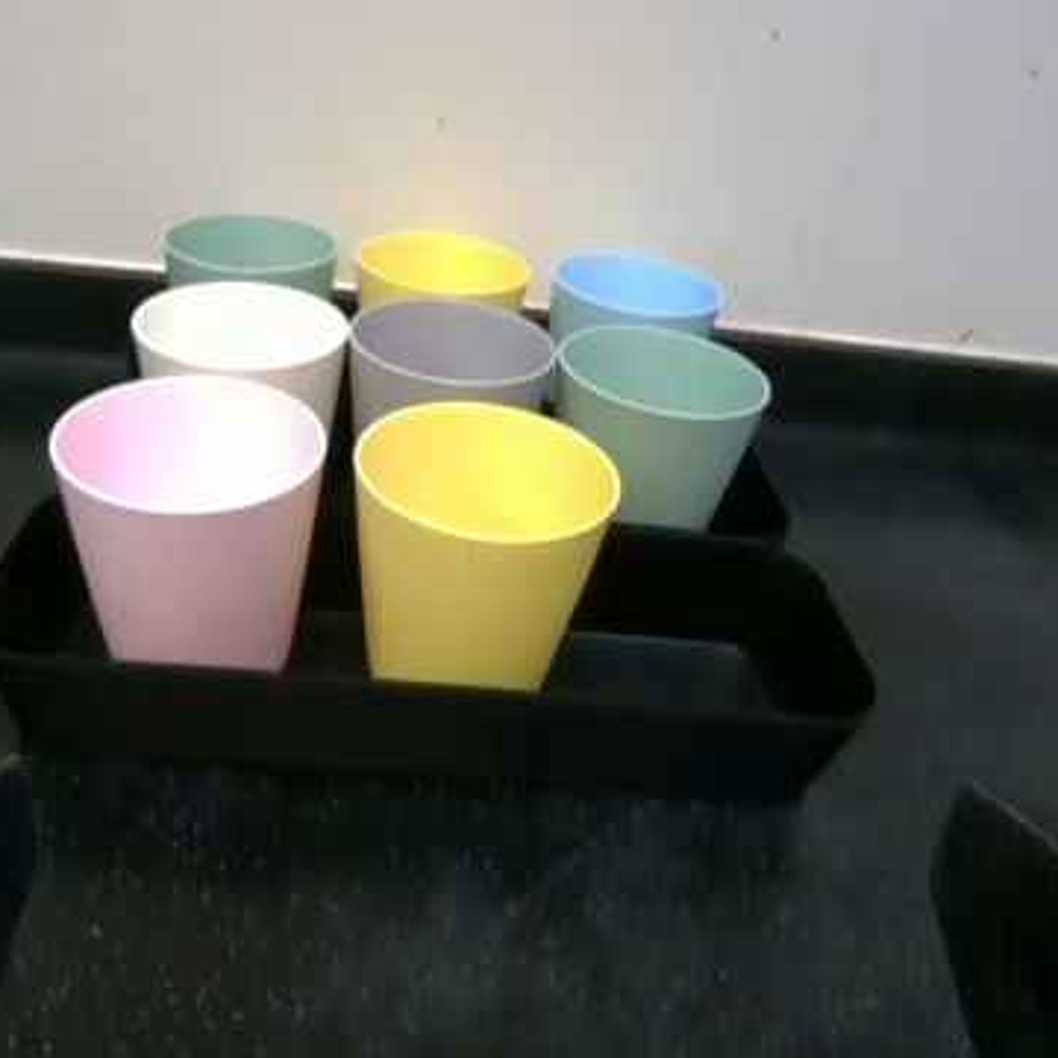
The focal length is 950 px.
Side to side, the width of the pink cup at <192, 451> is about six centimetres.
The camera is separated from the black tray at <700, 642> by thirty-six centimetres.
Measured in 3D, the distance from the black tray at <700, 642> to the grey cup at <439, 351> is fifteen centimetres.
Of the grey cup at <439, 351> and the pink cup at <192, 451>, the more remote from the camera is the grey cup.
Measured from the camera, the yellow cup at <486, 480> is thirty-one centimetres away.
